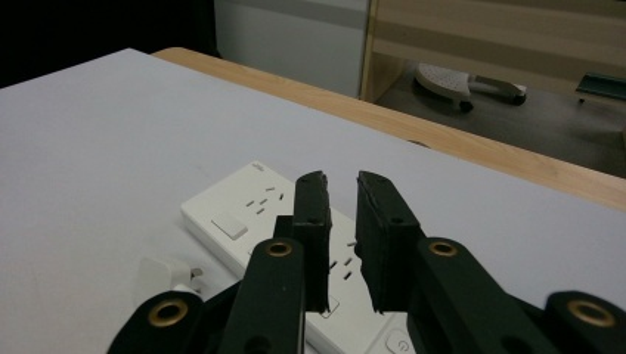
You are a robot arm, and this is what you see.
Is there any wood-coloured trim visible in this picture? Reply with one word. Yes
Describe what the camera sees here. A black two-fingered gripper reaches over a pale tabletop with a wooden edge. Beneath it is a white power strip, with a small white plug lying beside it. In the background there is a dark floor and the wheeled base of what looks like a chair.
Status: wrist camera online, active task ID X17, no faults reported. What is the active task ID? X17
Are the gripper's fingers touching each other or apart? The fingers are slightly apart, with a narrow gap between them.
What depth would a depth sensor at the camera report for the surface at (496, 164)? 37.7 centimetres
